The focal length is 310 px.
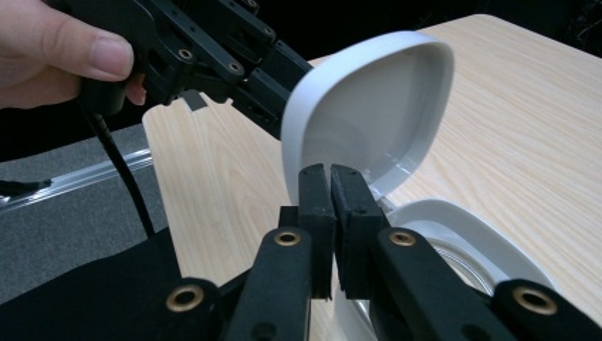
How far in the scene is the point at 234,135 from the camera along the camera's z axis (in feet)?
1.126

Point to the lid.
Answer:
(369, 112)

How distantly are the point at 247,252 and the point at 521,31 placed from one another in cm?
55.1

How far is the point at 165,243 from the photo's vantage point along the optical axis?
27.4cm

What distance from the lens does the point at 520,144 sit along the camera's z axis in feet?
1.049

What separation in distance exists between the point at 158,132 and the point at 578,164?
0.438m

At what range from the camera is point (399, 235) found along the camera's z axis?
0.072 metres

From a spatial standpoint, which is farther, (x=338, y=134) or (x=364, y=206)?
(x=338, y=134)

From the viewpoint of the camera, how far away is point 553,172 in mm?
292

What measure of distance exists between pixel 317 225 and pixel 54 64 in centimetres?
13.3

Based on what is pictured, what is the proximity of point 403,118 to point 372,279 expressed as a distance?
3.48 inches

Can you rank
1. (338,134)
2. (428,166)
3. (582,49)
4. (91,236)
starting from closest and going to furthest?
(338,134) < (428,166) < (91,236) < (582,49)

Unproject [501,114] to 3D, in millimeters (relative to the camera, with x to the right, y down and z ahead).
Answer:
(233, -64, 354)

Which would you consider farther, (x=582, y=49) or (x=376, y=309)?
(x=582, y=49)

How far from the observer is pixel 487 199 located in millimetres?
273

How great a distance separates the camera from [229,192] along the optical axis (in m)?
0.289

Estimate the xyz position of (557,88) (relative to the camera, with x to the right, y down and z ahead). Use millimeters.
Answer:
(322, -102, 383)

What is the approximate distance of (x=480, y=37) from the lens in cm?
48.3
